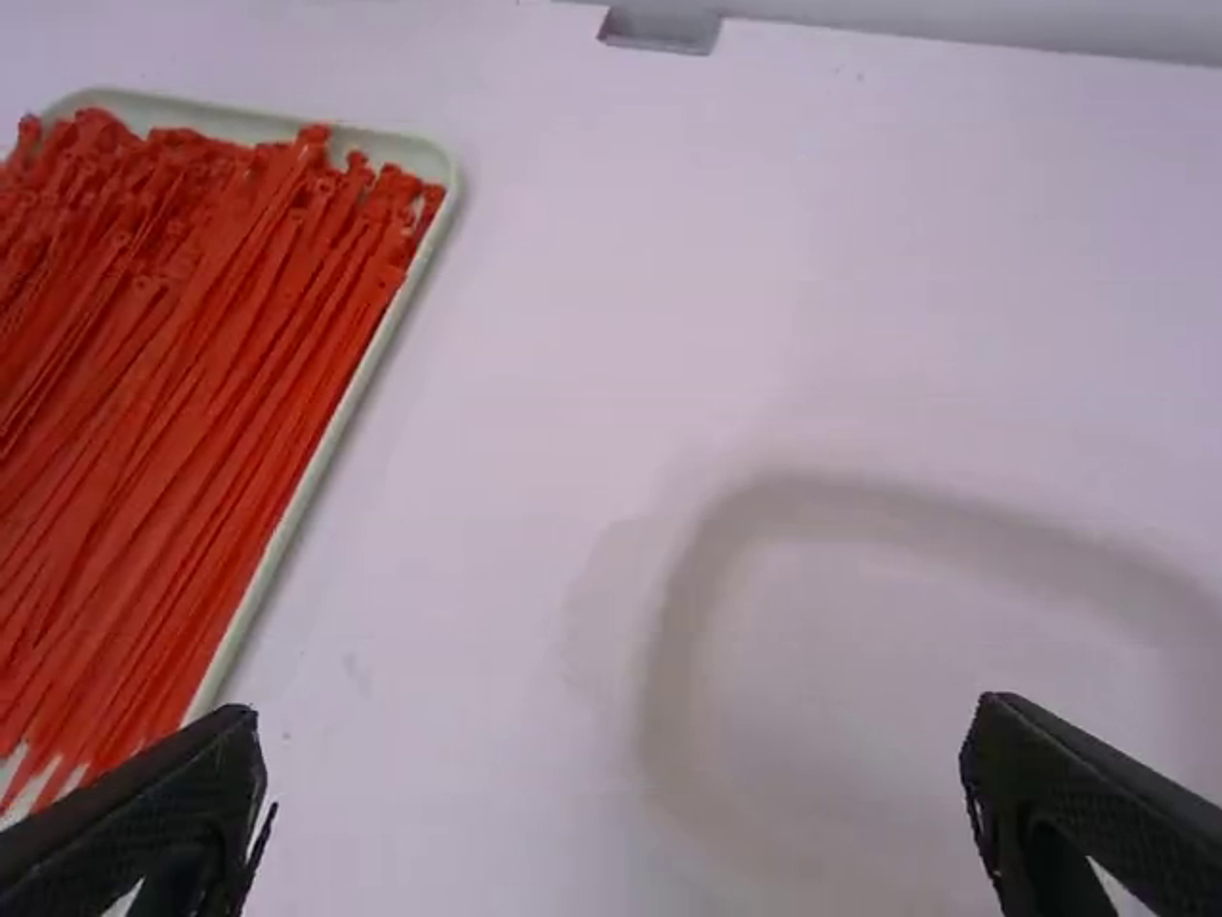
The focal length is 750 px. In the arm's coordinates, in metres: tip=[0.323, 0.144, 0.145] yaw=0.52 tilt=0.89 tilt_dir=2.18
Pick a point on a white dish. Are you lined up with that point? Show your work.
White dish: pixel (917, 572)
Where the gripper would land if lowered straight down: (677, 782)
Offset right in the picture ≈ 0.090 m
Offset up in the picture ≈ 0.071 m
Picture right, in the arm's axes = (cos(yaw), sin(yaw)) = (cos(0.52), sin(0.52)) = (0.868, 0.497)
Picture up, in the arm's axes = (-sin(yaw), cos(yaw)) = (-0.497, 0.868)
Move = offset right · picture right + offset up · picture up = 0.090 · (0.868, 0.497) + 0.071 · (-0.497, 0.868) = (0.043, 0.106) m
Target = tip + move = (0.323, 0.144) + (0.043, 0.106) = (0.366, 0.250) m
Length of the move = √(0.043² + 0.106²) = 0.114 m
Lined up (within 0.02 m)? 0.114 ≥ 0.02, so no
